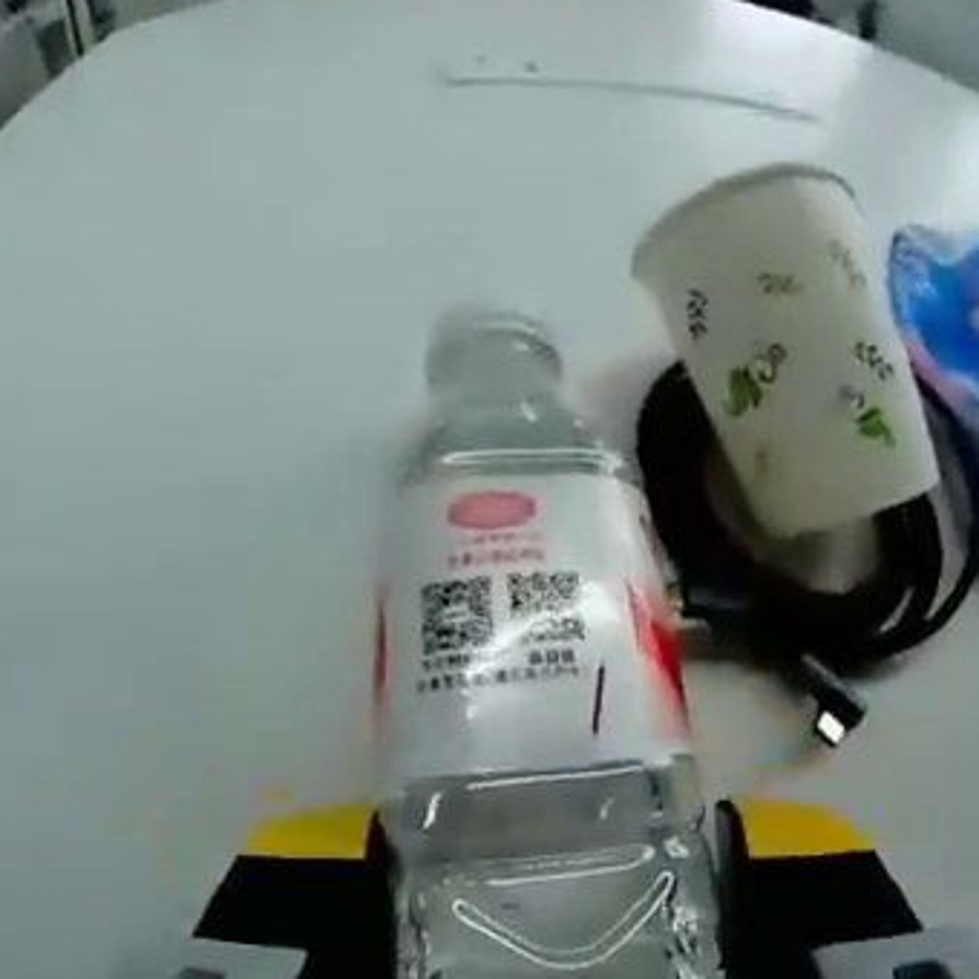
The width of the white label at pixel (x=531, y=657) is 4.8 centimeters.
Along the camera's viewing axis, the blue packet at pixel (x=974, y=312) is 20.1 centimeters out.
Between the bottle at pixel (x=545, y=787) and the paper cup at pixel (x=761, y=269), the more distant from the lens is the paper cup.
